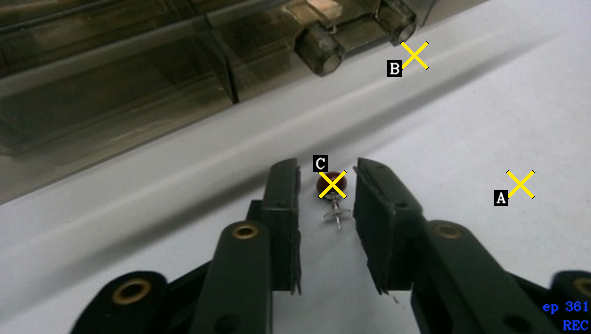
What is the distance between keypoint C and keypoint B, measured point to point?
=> around 9.3 centimeters
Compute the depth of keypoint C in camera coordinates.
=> around 11.1 centimeters
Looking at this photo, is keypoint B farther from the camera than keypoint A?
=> yes
